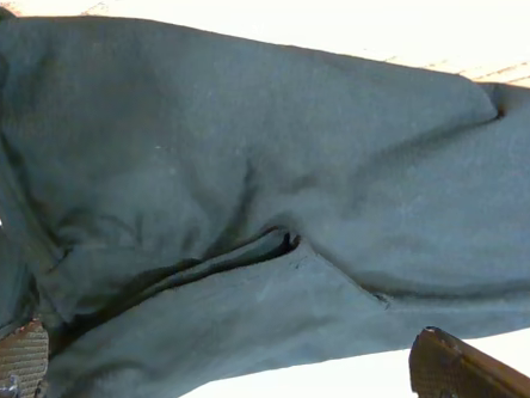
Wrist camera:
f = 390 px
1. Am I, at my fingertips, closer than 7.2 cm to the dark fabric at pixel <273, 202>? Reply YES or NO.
NO
